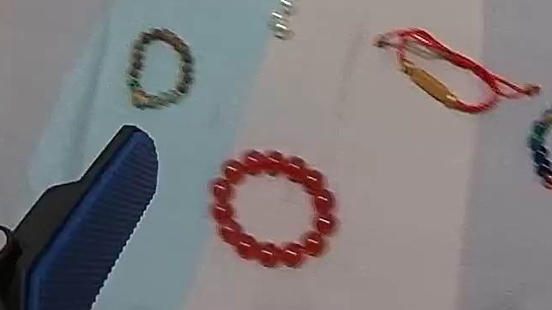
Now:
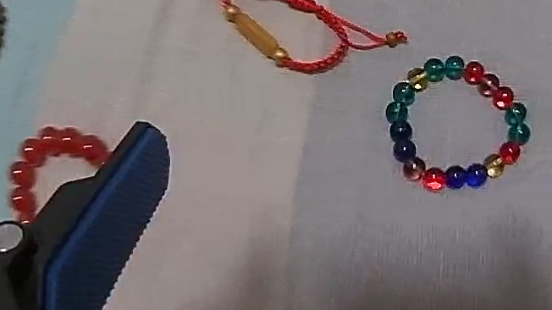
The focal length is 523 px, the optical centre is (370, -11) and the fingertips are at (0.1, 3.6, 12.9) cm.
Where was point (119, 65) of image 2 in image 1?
[313, 105]
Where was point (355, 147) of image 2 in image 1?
[508, 169]
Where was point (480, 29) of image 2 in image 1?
out of view
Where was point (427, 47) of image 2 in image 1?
out of view
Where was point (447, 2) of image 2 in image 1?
out of view
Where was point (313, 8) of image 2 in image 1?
[471, 66]
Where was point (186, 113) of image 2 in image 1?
[375, 145]
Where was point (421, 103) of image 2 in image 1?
out of view
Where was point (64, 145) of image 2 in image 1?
[271, 165]
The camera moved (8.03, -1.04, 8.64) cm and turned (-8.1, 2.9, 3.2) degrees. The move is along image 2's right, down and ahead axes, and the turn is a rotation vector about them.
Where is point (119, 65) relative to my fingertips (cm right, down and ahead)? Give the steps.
Same point in image 1: (313, 105)
Lens distortion: too large to triangulate
Depth ≈ 24.8 cm
Right of the camera ≈ -13.1 cm
Down from the camera ≈ 3.9 cm
From the fingertips = (right, down, depth) − fingertips = (-13.1, 3.9, 24.8) − (0.1, 3.6, 12.9) = (-13.2, 0.3, 11.9) cm
Between the fingers? no
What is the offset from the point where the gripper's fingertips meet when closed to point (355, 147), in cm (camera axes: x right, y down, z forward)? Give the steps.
Same point in image 1: (508, 169)
Lens distortion: too large to triangulate
Depth ≈ 22.6 cm
Right of the camera ≈ -0.7 cm
Down from the camera ≈ 7.1 cm
From the fingertips = (right, down, depth) − fingertips = (-0.7, 7.1, 22.6) − (0.1, 3.6, 12.9) = (-0.8, 3.5, 9.7) cm
Between the fingers? no
